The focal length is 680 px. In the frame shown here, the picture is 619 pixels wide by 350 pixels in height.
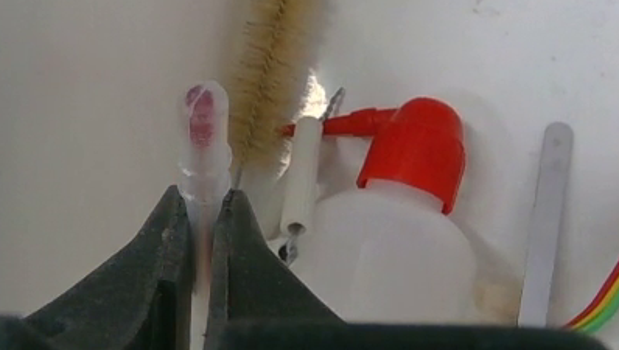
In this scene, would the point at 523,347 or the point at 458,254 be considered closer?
the point at 523,347

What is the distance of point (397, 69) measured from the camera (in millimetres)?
274

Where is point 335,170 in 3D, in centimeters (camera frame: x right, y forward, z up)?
(0.9, 27.3, 0.2)

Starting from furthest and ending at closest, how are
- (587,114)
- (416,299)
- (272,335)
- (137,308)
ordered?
(587,114)
(416,299)
(137,308)
(272,335)

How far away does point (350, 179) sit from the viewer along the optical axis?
0.894ft

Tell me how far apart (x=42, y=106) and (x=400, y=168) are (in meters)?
0.125

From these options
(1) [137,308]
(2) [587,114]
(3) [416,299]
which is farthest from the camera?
(2) [587,114]

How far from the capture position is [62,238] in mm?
171

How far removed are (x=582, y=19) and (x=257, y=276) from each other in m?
0.217

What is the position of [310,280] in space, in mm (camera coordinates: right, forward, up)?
(-1, 218, -33)

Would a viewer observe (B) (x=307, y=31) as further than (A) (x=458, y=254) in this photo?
Yes

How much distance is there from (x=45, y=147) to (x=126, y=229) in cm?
5.1

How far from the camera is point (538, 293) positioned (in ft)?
0.854

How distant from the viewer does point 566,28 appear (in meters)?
0.266

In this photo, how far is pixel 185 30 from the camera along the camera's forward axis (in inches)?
8.51

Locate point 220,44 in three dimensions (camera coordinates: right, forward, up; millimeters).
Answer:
(-34, 246, 49)

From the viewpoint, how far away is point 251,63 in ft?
0.879

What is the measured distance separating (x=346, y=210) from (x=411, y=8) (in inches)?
3.87

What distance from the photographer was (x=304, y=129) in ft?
0.806

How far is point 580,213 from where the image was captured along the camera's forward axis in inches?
10.36

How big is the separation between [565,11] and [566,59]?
0.062ft

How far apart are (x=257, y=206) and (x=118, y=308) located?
193 millimetres

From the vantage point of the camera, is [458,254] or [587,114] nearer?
[458,254]
